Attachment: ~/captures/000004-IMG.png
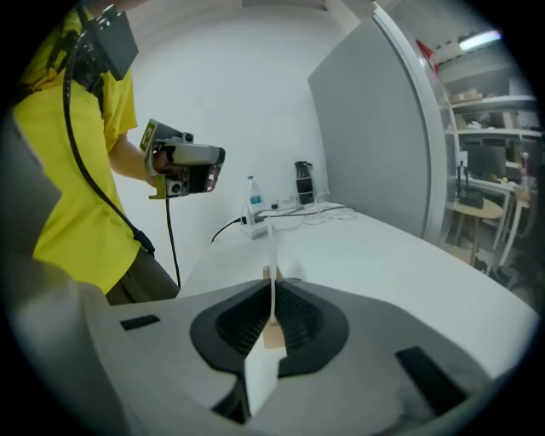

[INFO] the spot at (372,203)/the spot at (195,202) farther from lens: The spot at (195,202).
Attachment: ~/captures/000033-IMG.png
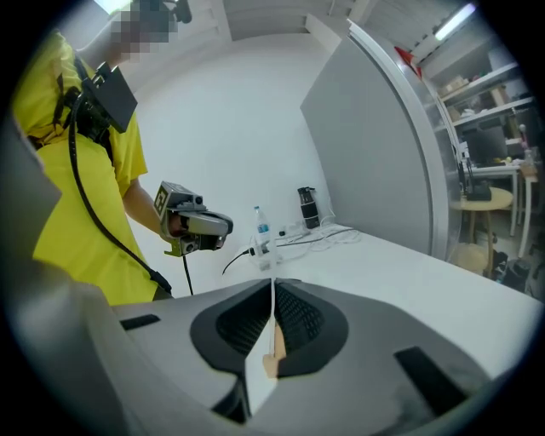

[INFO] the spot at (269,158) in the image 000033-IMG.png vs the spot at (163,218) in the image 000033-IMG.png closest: The spot at (163,218) in the image 000033-IMG.png.
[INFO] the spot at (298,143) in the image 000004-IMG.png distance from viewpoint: 69.9 cm.
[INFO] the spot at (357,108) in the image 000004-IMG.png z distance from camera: 35.3 cm.
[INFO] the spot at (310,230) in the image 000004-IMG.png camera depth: 42.6 cm.
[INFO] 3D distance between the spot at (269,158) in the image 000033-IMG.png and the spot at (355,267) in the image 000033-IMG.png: 71.1 cm.
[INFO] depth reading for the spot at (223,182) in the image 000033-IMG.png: 75.8 cm.
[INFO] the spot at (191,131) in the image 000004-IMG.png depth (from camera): 60.7 cm.
